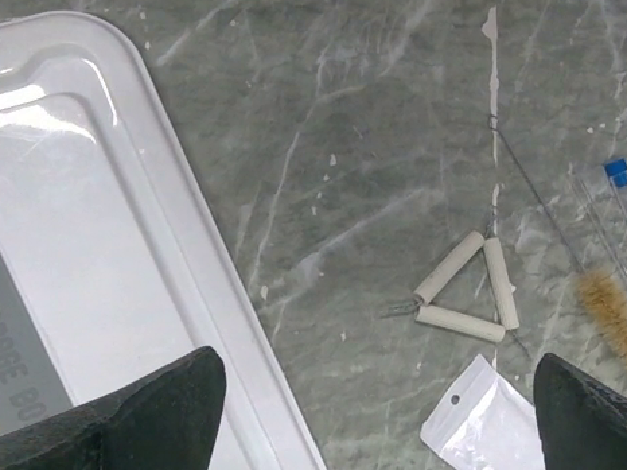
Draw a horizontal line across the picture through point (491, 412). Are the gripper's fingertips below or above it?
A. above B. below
A.
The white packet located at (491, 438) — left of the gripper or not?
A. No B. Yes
A.
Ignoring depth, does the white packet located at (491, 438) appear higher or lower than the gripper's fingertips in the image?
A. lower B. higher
A.
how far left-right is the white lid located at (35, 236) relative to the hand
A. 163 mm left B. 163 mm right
A.
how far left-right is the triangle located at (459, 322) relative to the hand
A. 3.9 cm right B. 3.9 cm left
A.
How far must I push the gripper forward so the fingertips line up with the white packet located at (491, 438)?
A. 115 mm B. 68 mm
B.
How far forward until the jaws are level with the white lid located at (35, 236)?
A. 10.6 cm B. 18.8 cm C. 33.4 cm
A.
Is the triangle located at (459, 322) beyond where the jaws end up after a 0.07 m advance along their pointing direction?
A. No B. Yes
B.
